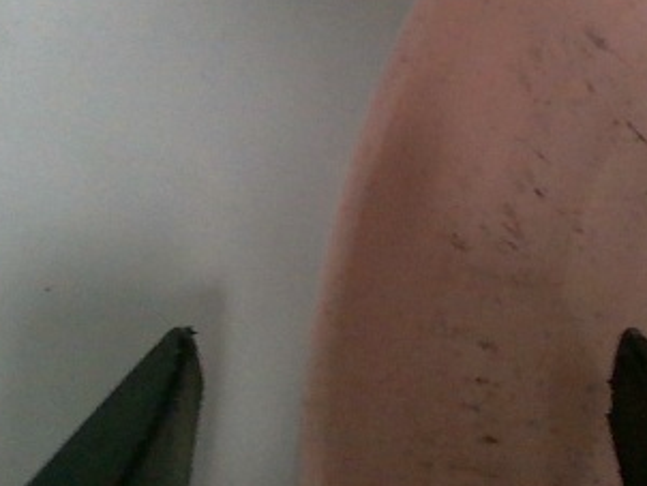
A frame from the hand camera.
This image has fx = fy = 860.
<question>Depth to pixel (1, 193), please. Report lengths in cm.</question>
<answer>11.8 centimeters</answer>
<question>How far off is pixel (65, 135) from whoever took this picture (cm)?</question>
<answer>12.0 centimeters</answer>
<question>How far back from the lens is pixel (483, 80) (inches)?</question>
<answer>3.9 inches</answer>
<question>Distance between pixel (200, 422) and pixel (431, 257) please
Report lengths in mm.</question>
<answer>38 millimeters</answer>
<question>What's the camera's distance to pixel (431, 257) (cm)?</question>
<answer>9.9 centimeters</answer>
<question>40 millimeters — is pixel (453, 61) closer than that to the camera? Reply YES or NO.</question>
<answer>NO</answer>
